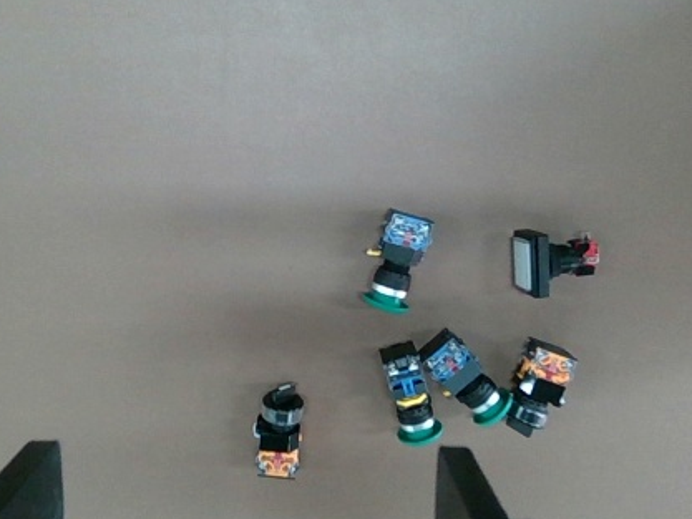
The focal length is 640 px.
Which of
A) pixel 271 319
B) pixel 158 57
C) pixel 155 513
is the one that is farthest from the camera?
pixel 155 513

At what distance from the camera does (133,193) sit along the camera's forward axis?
0.509m

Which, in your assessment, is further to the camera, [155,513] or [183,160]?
[155,513]

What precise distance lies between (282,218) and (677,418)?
379 millimetres

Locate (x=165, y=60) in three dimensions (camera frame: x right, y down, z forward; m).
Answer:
(-0.142, -0.156, 0.487)

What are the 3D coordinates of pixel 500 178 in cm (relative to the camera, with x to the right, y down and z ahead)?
(12.2, -6.6, 52.1)

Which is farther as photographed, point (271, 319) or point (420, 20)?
point (271, 319)

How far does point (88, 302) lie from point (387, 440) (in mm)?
281

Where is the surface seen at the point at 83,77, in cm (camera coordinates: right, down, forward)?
(-20.8, -14.4, 48.6)

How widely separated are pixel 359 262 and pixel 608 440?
0.877ft

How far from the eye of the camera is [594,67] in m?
0.506

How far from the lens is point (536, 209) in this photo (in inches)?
20.80

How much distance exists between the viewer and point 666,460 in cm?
58.4

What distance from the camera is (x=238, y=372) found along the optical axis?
0.547 m

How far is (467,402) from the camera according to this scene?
1.759 feet

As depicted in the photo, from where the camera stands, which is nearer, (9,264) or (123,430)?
(9,264)

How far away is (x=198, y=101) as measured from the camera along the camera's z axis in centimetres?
49.6

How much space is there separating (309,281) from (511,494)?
0.862 feet

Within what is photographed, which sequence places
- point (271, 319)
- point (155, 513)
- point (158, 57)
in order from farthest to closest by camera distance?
1. point (155, 513)
2. point (271, 319)
3. point (158, 57)

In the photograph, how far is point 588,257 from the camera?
520mm

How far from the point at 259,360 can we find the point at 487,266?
205 mm

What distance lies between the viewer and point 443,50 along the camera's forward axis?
49.7cm

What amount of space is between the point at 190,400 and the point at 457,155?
0.999 ft
